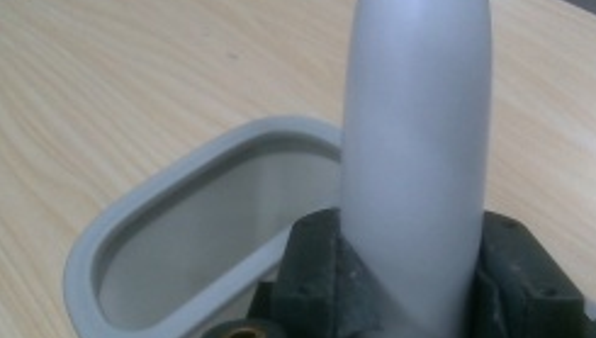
Seen from the camera, the spot at column 122, row 134 lies at a depth of thirty centimetres.
From the camera's viewpoint, the farther of the spot at column 390, row 266 and the spot at column 589, row 35 is the spot at column 589, row 35.
Checking the spot at column 327, row 103 against the spot at column 582, row 283, the one with less depth is the spot at column 582, row 283.
The spot at column 278, row 190 sits fifteen centimetres from the camera.
